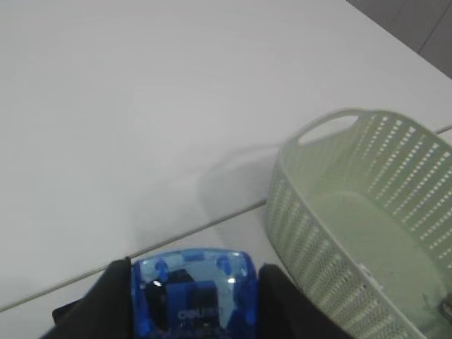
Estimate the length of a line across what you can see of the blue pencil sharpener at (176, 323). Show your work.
Real size ~ 3.1 cm
Edge pixels: (134, 323), (255, 323)
Apparent size = 255 - 134 = 121 px
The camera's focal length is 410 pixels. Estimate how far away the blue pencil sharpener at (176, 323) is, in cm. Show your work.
Distance from the camera = focal length * real size / apparent size = 410 * 3.1 / 121 = 10.5 cm
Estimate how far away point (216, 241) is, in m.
0.360
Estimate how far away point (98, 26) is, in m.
0.542
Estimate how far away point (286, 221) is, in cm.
31.1
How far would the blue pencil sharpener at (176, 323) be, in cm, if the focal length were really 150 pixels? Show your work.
Distance from the camera = focal length * real size / apparent size = 150 * 3.1 / 121 = 3.8 cm
